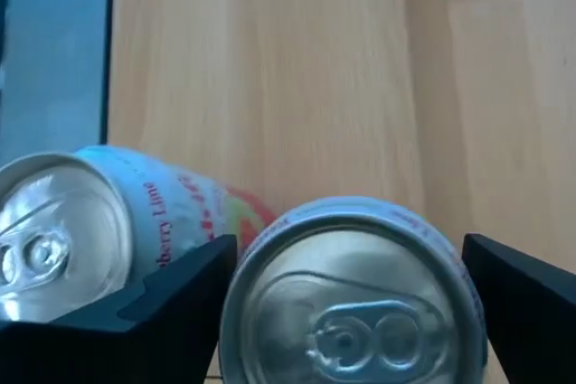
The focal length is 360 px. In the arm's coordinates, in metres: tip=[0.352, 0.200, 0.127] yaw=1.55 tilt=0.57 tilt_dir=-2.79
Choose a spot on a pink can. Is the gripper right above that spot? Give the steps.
Pink can: pixel (349, 316)
Spot straight below the gripper: (345, 249)
Error right in the picture ≈ 0.004 m
Error up in the picture ≈ -0.015 m
Picture right, in the arm's axes = (cos(yaw), sin(yaw)) = (cos(1.55), sin(1.55)) = (0.021, 1.000)
Picture up, in the arm's axes = (-sin(yaw), cos(yaw)) = (-1.000, 0.021)
Move = error right · picture right + error up · picture up = 0.004 · (0.021, 1.000) + (-0.015) · (-1.000, 0.021) = (0.015, 0.004) m
New position = tip + move = (0.352, 0.200) + (0.015, 0.004) = (0.367, 0.204) m
Distance to move = √(0.015² + 0.004²) = 0.016 m
Lined up (within 0.02 m)? 0.016 < 0.02, so yes
